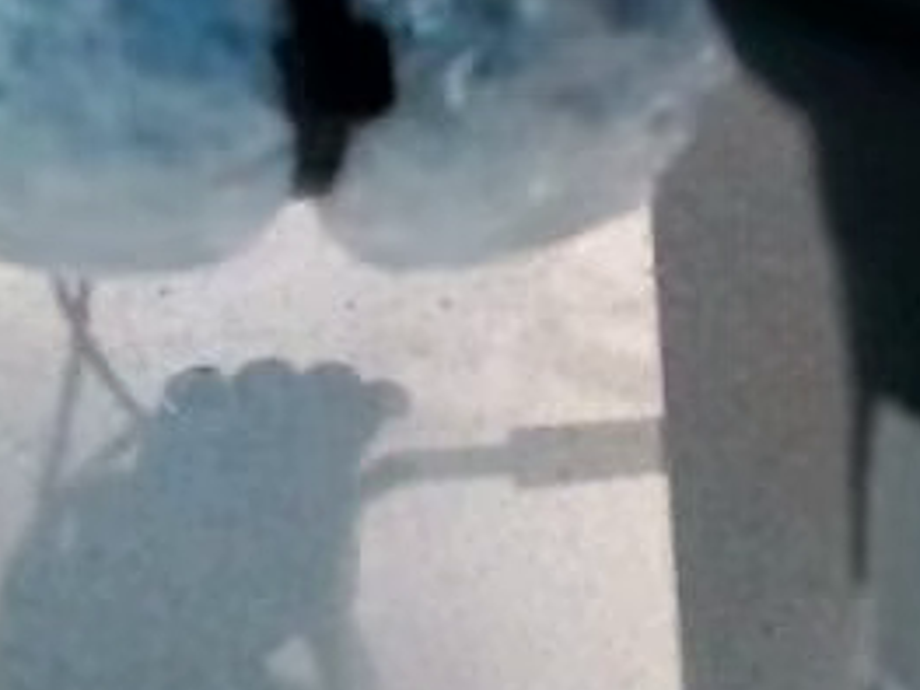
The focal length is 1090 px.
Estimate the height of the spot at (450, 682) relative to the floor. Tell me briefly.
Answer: The spot at (450, 682) is 0.0 in above the floor.
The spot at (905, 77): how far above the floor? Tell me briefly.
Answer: The spot at (905, 77) is 13.2 in above the floor.
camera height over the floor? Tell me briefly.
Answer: The lens's height over the floor is 15.5 in.
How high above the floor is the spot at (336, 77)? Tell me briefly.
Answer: The spot at (336, 77) is 12.0 in above the floor.
